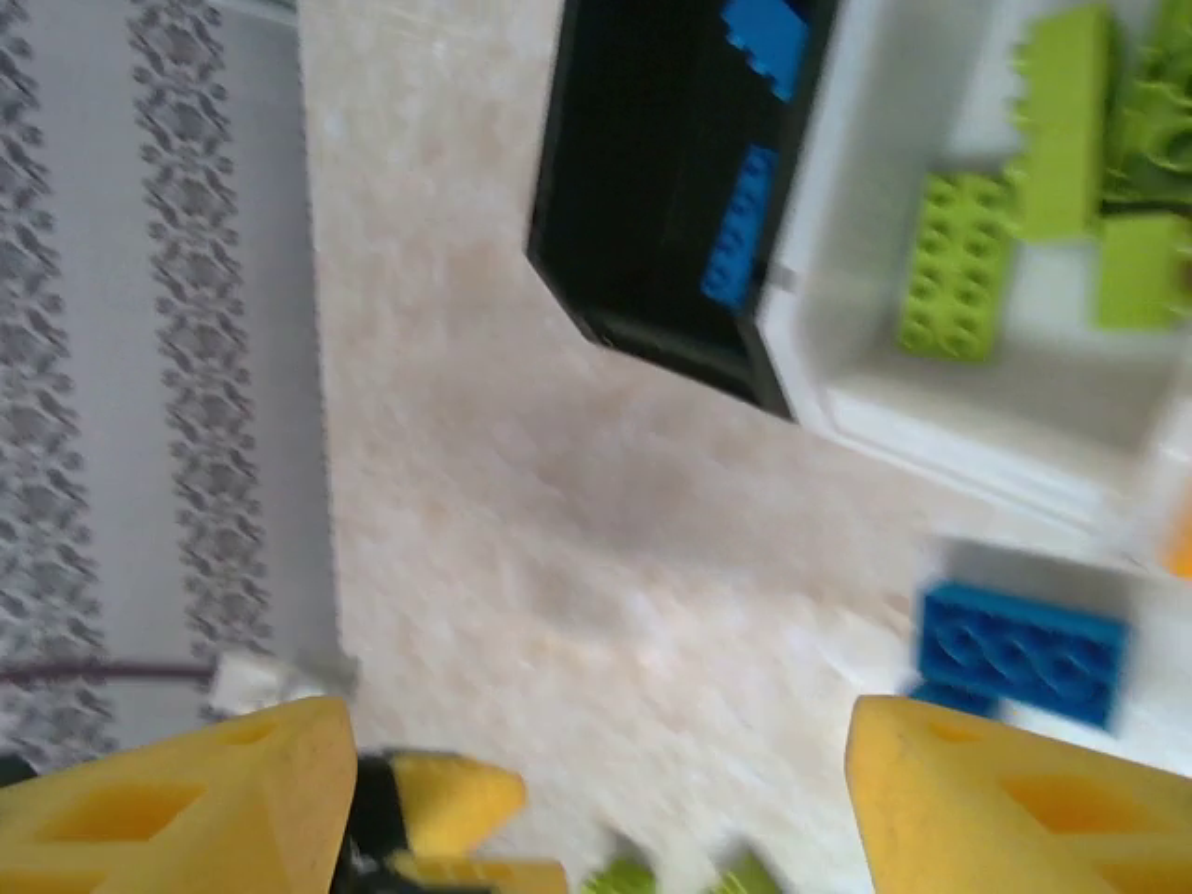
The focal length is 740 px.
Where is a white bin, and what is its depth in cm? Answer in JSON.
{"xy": [1040, 429], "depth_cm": 23.7}
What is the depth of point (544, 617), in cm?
45.8
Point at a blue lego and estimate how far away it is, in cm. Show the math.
Position in the image: (991, 643)
Edge pixels: (1007, 698), (1031, 602)
Size in the image = √((1031 - 1007)² + (698 - 602)²) = 99 px
Real size ≈ 3.4 cm
Distance = focal length · real size / size in the image = 740 · 3.4 / 99 = 25.4 cm
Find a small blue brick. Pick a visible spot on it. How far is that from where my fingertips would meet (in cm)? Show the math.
Where the fingertips would meet: at (601, 731), depth ≈ 9.3 cm
Small blue brick: at (731, 261), depth ≈ 30.7 cm
Ahead = object depth - fingertip depth = 30.7 - 9.3 = 21.4 cm
Right of the fingertips ≈ 5.6 cm
Down from the fingertips ≈ -11.6 cm
Distance = √(ahead² + right² + down²) = √(21.4² + 5.6² + (-11.6)²) = 25.0 cm
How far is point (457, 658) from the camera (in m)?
0.534
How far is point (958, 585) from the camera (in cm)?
27.3
